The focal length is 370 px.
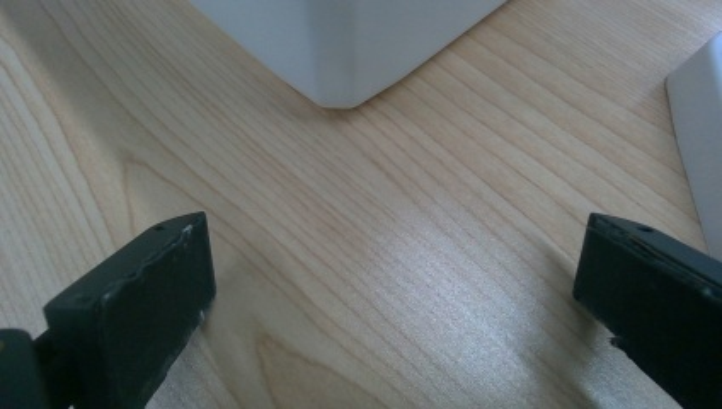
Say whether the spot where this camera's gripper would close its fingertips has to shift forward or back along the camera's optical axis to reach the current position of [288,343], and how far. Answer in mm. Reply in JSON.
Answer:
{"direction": "back", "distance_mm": 21}

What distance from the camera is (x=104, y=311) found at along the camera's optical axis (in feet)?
0.172

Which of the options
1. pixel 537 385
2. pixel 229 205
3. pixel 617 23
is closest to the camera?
pixel 537 385

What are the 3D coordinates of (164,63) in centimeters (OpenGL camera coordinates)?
(-7.2, 5.1, -13.4)

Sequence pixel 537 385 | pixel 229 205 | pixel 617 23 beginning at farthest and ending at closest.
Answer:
pixel 617 23
pixel 229 205
pixel 537 385

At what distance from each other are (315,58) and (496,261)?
7.3cm

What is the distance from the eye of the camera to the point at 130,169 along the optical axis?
114 mm

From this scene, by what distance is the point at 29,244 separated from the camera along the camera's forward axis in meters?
0.104

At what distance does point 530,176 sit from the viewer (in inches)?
4.42

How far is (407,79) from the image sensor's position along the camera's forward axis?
13.0cm

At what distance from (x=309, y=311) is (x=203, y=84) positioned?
0.290 ft

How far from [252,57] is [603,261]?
0.126 metres

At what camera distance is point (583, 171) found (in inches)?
4.44

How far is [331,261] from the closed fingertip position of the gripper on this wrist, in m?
0.022

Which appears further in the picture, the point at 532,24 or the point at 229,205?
the point at 532,24

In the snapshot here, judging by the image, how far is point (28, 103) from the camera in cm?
12.7

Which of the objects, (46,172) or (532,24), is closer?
(46,172)

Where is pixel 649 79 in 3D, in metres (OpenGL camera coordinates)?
(0.102, 0.044, -0.129)

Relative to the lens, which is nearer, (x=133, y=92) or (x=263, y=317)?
(x=263, y=317)

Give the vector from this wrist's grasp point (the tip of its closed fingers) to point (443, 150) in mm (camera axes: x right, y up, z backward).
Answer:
(17, 23, -4)

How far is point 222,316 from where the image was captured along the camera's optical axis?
0.311ft

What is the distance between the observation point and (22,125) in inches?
4.83

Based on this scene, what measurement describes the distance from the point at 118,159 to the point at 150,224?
2.7 centimetres

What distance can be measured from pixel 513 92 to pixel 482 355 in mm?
87

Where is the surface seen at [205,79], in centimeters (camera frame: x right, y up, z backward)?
(-5.5, 4.4, -13.1)

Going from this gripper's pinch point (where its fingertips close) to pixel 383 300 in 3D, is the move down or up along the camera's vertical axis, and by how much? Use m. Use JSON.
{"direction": "down", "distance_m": 0.019}

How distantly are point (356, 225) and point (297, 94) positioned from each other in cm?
5.3
